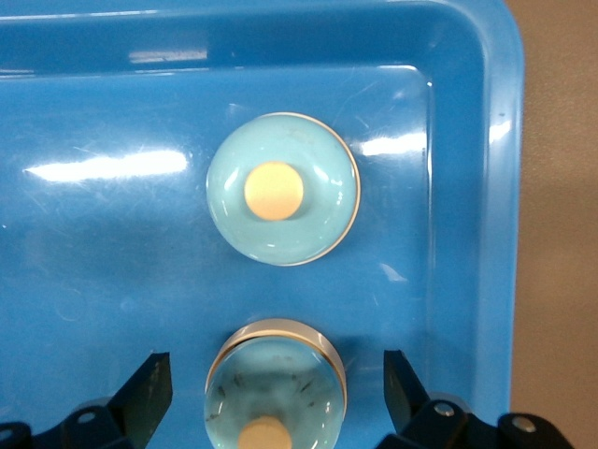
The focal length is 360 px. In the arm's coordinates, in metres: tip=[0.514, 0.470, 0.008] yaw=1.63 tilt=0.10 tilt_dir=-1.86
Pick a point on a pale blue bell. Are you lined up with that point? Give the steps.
Pale blue bell: at (275, 380)
Going straight down, the gripper lands at: (277, 357)
Gap right in the picture ~ 0.003 m
Gap up in the picture ~ 0.003 m
Picture right, in the arm's axes = (cos(yaw), sin(yaw)) = (cos(1.63), sin(1.63)) = (-0.059, 0.998)
Picture up, in the arm's axes = (-sin(yaw), cos(yaw)) = (-0.998, -0.059)
Move = gap right * picture right + gap up * picture up = 0.003 * (-0.059, 0.998) + 0.003 * (-0.998, -0.059) = (-0.003, 0.003) m
Goal = tip + move = (0.514, 0.470) + (-0.003, 0.003) = (0.511, 0.473) m
Length of the move = sqrt((-0.003)**2 + 0.003**2) = 0.004 m
Lined up (within 0.02 m)? 0.004 < 0.02, so yes
